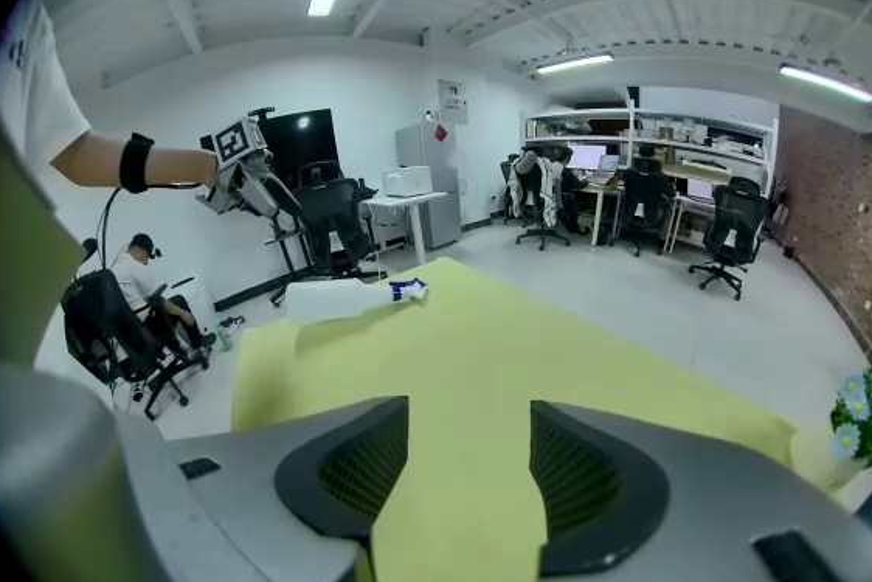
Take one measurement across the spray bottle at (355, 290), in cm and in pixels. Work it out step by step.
Physical size ≈ 7.5 cm
Edges: (354, 278), (358, 315)
Size in the image = √((358 − 354)² + (315 − 278)²) = 37 px
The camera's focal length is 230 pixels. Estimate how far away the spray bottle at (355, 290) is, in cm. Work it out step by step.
Depth = focal length × physical size ÷ size in the image = 230 × 7.5 ÷ 37 = 46.6 cm
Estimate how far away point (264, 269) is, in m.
2.08
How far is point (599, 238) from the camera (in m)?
2.76
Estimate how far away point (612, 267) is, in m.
2.22
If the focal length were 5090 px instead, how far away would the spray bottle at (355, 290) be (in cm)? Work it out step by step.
Depth = focal length × physical size ÷ size in the image = 5090 × 7.5 ÷ 37 = 1031.8 cm
